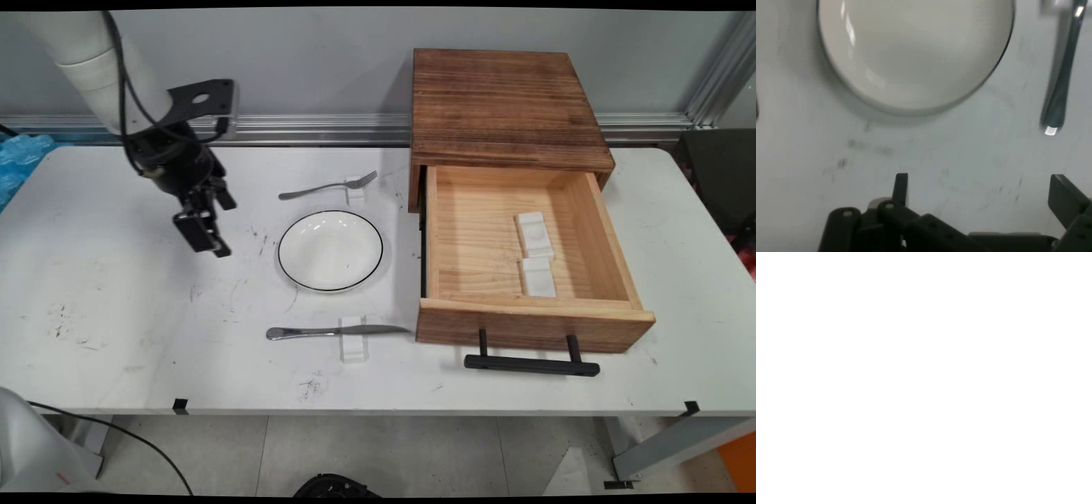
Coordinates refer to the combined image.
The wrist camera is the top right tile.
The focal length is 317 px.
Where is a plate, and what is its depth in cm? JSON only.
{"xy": [913, 47], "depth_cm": 31.7}
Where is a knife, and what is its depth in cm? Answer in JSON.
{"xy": [1056, 105], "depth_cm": 32.1}
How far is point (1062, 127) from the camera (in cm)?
32.4
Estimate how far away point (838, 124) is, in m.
0.32
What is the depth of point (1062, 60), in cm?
32.1
